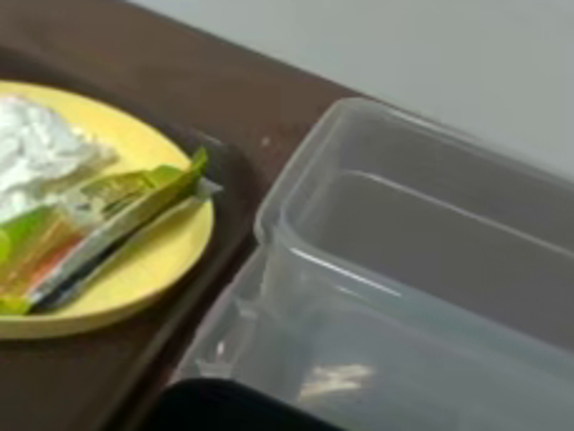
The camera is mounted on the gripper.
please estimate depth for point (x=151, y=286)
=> 36.0 centimeters.
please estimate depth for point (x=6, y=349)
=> 32.0 centimeters.
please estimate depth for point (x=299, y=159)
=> 30.1 centimeters.
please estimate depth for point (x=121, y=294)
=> 35.3 centimeters.
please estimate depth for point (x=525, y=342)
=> 25.9 centimeters.
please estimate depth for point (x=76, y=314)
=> 32.9 centimeters.
